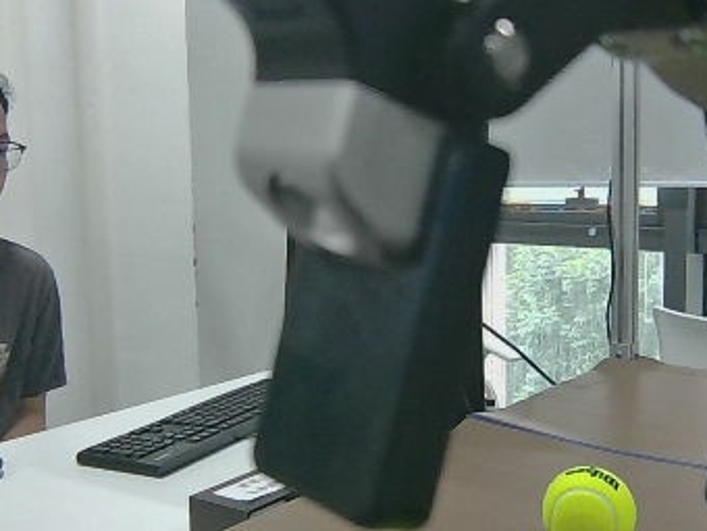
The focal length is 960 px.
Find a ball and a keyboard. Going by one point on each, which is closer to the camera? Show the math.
Ball: at (589, 507), depth ≈ 69.8 cm
Keyboard: at (181, 438), depth ≈ 129.5 cm
Comparison: 69.8 < 129.5
Closer to the camera: ball
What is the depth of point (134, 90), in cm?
228.9
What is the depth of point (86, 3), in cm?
233.1
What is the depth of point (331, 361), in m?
0.121
